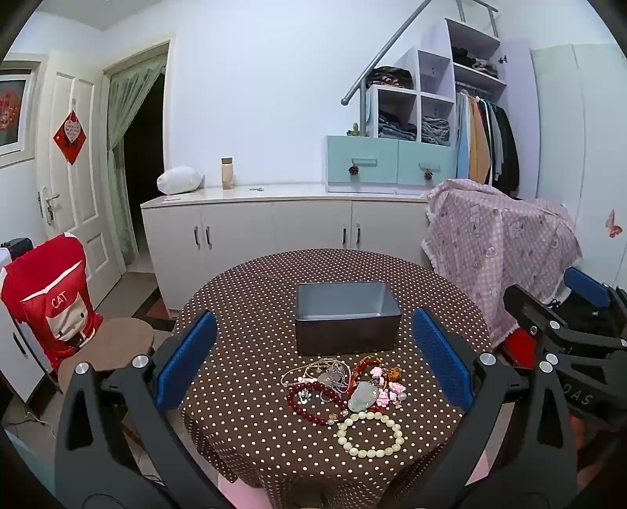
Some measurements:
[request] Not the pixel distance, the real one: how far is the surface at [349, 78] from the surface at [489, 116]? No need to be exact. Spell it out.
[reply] nine hundred fifteen millimetres
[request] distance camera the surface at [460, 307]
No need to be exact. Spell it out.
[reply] three hundred ninety-two millimetres
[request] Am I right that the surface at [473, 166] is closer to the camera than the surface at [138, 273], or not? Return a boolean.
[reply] true
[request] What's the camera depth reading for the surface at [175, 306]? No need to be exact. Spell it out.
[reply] one thousand three hundred ten millimetres
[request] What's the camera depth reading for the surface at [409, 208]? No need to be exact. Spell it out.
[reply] one thousand one hundred thirty-five millimetres
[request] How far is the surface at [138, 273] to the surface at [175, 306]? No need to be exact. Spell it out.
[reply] one thousand millimetres
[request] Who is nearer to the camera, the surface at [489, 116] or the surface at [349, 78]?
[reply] the surface at [489, 116]
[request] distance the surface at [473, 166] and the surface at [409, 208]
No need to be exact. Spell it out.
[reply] four hundred sixty-eight millimetres
